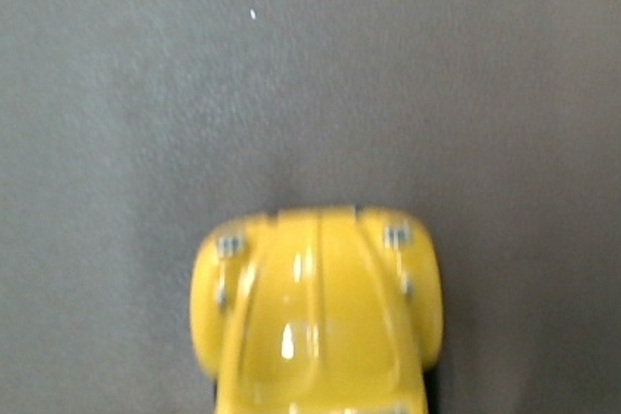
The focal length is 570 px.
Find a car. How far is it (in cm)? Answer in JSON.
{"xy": [314, 305], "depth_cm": 10.2}
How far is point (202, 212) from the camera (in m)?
0.121
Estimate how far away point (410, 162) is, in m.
0.124
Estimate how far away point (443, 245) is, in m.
0.126
